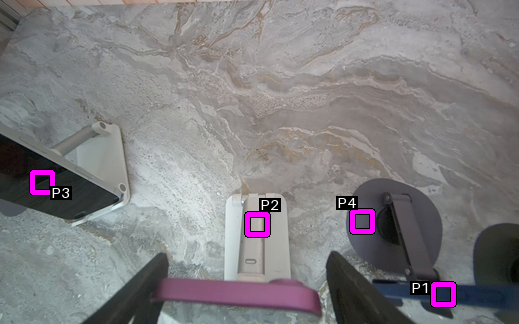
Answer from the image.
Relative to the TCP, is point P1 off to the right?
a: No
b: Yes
b
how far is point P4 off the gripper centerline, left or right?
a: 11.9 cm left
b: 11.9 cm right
b
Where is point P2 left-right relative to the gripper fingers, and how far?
1.1 cm right
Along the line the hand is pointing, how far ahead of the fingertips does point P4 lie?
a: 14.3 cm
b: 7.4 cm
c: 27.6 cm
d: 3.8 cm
b
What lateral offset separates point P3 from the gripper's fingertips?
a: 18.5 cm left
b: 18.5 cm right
a
